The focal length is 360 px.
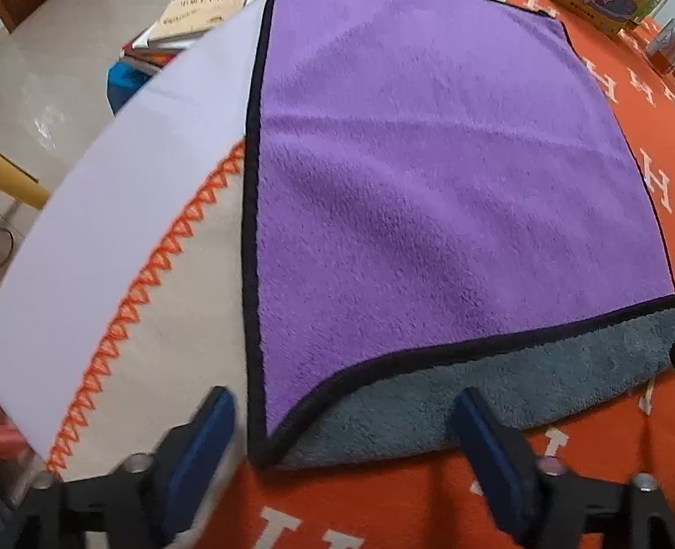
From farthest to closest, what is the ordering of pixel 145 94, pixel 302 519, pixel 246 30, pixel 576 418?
1. pixel 246 30
2. pixel 145 94
3. pixel 576 418
4. pixel 302 519

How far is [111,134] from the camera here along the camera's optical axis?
16.8cm

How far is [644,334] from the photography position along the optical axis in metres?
0.147

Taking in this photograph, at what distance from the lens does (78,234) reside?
0.149 m

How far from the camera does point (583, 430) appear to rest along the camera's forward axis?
144 mm

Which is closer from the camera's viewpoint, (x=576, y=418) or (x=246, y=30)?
(x=576, y=418)

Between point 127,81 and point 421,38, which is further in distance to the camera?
point 127,81

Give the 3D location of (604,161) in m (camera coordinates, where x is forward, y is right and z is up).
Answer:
(0.197, 0.192, 0.086)

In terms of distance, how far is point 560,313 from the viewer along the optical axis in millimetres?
157

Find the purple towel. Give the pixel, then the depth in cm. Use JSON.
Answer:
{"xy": [447, 186], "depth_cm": 16.9}

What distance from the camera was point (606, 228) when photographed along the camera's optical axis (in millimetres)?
178

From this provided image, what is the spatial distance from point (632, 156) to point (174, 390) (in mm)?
353

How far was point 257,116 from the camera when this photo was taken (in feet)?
0.555

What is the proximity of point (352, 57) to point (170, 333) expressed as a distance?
184 mm

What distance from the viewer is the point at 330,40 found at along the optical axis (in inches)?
7.64

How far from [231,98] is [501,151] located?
0.155 meters

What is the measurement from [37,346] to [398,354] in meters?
0.172

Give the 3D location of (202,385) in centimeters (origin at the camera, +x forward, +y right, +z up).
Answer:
(13.5, -5.6, -4.5)
